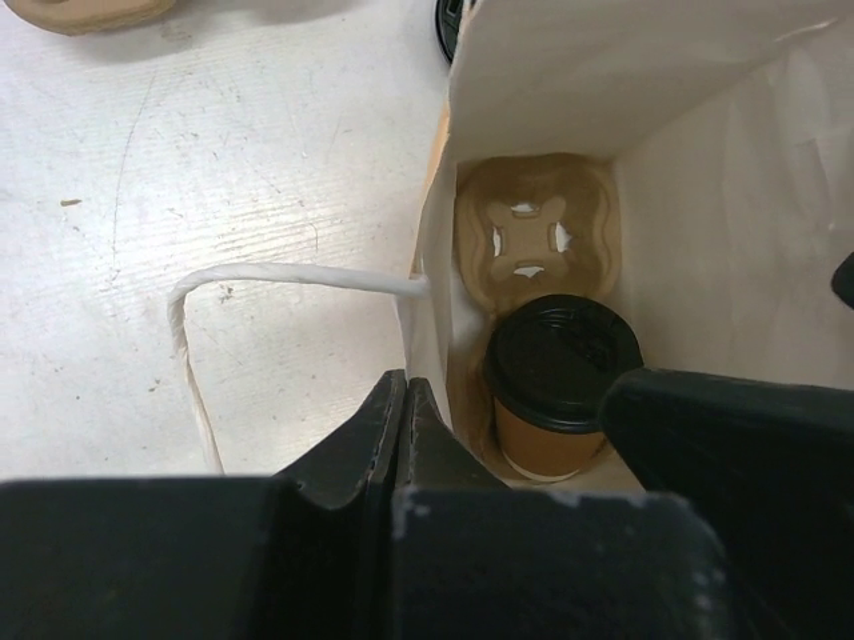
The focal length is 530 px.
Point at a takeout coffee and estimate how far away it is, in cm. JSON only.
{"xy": [561, 366], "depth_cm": 29.1}
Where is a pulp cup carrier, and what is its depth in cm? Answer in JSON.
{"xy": [587, 200], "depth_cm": 33.7}
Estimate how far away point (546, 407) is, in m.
0.279
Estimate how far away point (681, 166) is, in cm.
27.4
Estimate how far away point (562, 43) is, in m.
0.197
